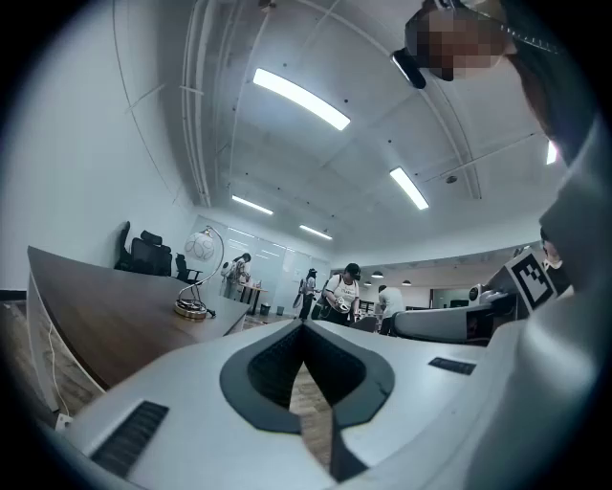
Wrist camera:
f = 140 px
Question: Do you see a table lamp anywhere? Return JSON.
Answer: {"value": true}

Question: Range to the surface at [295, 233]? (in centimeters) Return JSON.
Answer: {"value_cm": 537}

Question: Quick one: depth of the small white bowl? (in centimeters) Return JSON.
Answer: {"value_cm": null}

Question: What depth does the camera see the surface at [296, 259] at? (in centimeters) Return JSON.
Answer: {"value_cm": 523}

